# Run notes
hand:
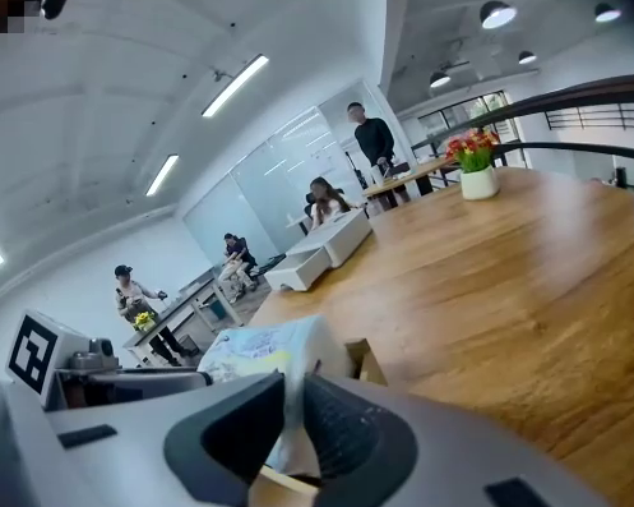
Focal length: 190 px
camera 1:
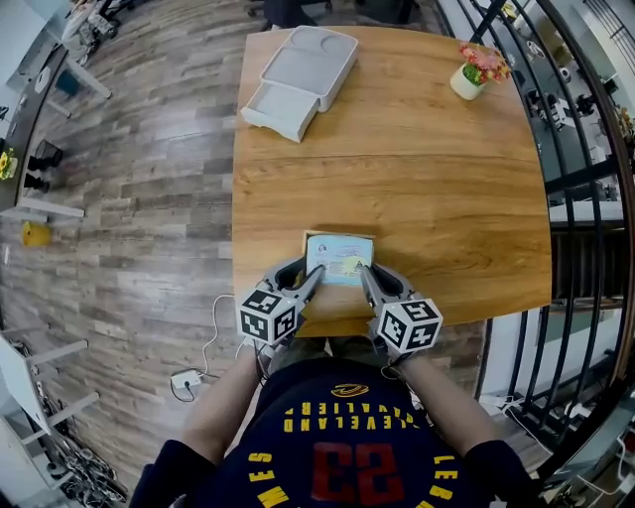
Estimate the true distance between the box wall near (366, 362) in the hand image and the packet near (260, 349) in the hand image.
0.08 meters
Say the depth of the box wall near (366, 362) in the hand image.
0.14 meters
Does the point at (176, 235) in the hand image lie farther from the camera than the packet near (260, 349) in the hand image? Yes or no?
yes
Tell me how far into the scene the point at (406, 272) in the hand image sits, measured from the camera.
0.35 meters
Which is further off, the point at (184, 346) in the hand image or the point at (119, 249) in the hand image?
the point at (119, 249) in the hand image
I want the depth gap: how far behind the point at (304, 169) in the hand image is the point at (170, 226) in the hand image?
0.71 meters
